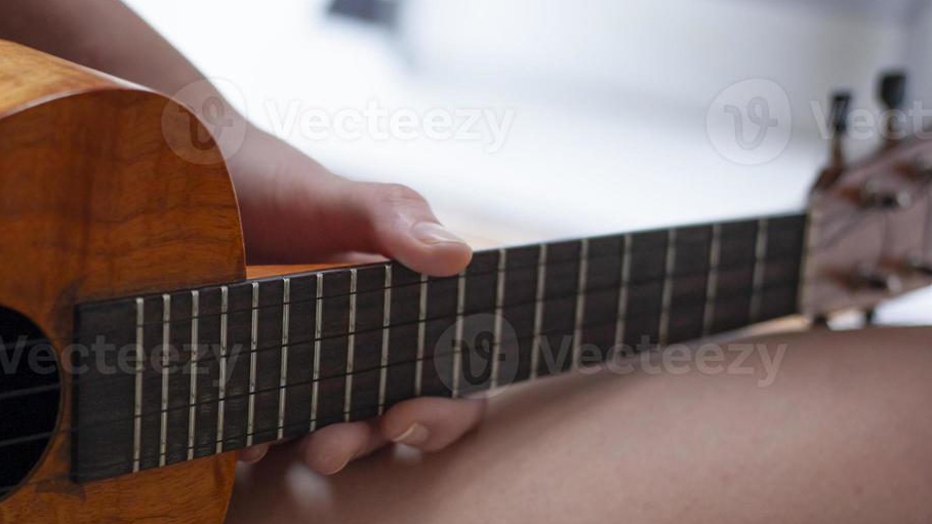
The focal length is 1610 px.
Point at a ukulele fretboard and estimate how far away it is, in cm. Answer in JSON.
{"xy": [403, 335], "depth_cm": 52.1}
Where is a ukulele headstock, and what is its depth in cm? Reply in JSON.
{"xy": [881, 212], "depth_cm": 65.6}
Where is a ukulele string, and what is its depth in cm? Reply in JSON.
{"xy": [44, 435], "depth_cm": 44.5}
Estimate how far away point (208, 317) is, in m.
0.467
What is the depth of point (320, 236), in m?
0.556
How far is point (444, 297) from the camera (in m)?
0.525
